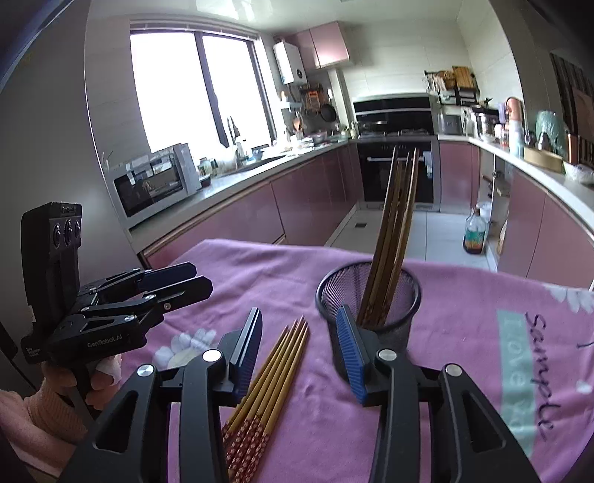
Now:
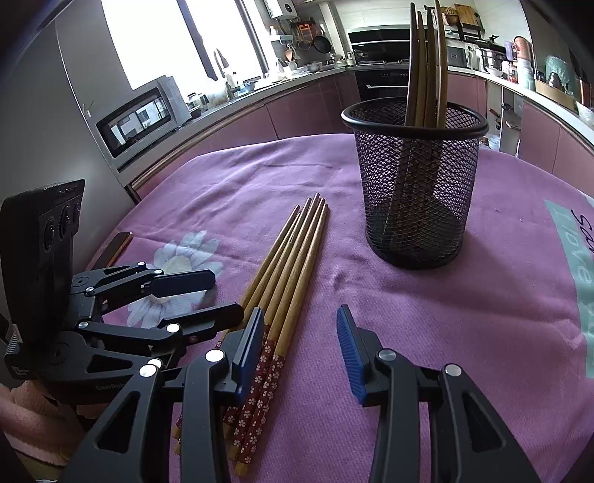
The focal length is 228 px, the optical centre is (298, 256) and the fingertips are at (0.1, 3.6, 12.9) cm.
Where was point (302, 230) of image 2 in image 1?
[288, 347]
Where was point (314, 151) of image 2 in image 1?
[305, 267]
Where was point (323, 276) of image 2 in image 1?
[299, 385]
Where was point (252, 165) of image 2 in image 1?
[253, 271]
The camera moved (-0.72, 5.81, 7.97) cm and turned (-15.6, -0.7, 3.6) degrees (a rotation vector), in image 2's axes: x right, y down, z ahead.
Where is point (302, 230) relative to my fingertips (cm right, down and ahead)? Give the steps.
Match in image 1: (288, 347)
Lens distortion: too large to triangulate
Estimated depth ≈ 18.9 cm
Right of the camera = (x - centre x) · depth / focal length = (302 - 298) · 18.9 / 228 = 0.3 cm
Down from the camera = (y - centre y) · depth / focal length = (230 - 256) · 18.9 / 228 = -2.2 cm
Offset = (right, down, depth) - fingertips = (0.3, -2.2, 18.9) - (0.1, 3.6, 12.9) = (0.2, -5.8, 6.0) cm
Would the fingertips close on that exact spot? no
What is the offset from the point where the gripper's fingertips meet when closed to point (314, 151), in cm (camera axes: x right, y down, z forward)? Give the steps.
Match in image 1: (305, 267)
Lens distortion: too large to triangulate
Estimated depth ≈ 29.0 cm
Right of the camera ≈ 2.2 cm
Down from the camera ≈ -14.4 cm
Offset = (right, down, depth) - fingertips = (2.2, -14.4, 29.0) - (0.1, 3.6, 12.9) = (2.1, -18.0, 16.1) cm
Would the fingertips close on that exact spot? no
